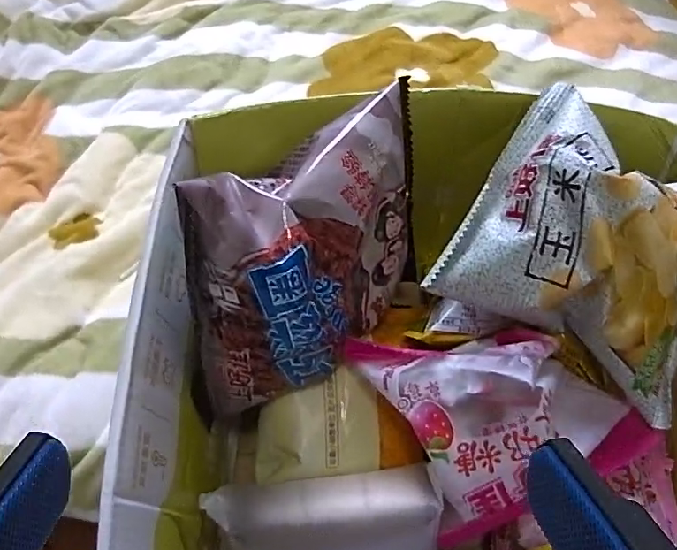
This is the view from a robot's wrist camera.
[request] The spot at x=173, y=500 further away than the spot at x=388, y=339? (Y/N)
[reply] N
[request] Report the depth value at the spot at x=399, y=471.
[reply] 9.0in
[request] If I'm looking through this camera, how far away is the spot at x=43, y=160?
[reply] 25.6in
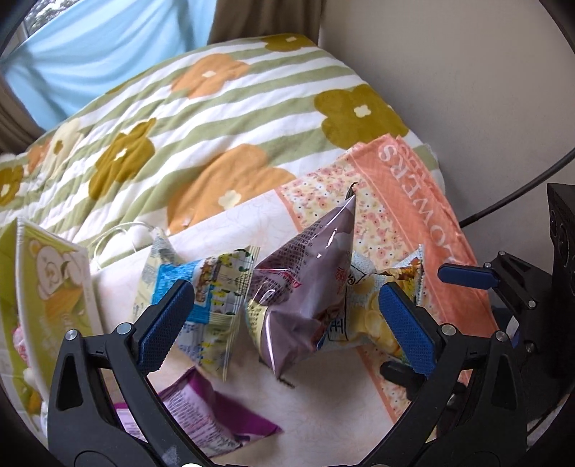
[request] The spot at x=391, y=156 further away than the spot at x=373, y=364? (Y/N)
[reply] Y
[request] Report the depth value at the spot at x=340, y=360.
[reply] 7.6in
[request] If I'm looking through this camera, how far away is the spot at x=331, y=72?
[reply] 27.2in
